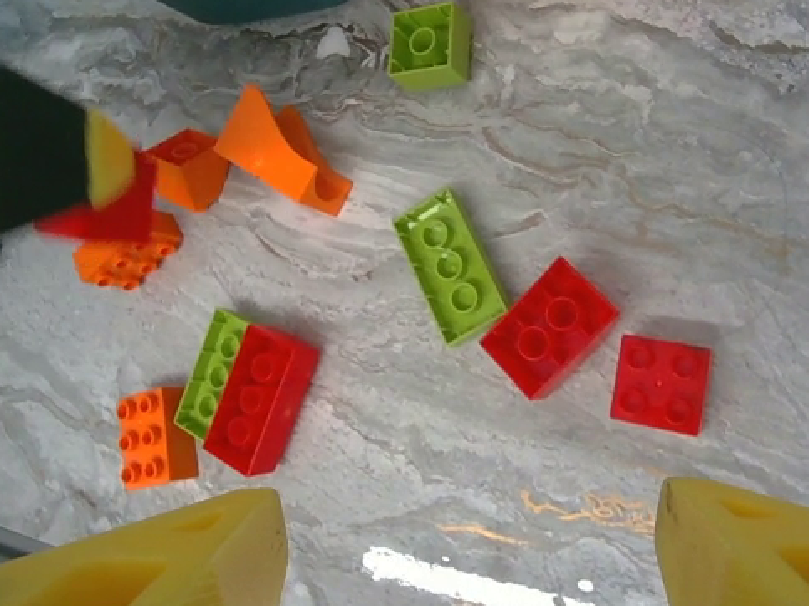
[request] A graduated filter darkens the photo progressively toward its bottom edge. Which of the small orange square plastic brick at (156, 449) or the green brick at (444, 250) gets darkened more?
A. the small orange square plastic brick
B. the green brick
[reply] A.
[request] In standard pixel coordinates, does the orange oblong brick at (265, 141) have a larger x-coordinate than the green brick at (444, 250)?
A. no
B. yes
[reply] A.
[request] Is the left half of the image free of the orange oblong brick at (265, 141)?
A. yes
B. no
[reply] B.
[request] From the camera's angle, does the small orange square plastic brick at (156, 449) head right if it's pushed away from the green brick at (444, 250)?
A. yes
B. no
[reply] B.
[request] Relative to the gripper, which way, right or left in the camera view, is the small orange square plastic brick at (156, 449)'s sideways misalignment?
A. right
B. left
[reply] B.
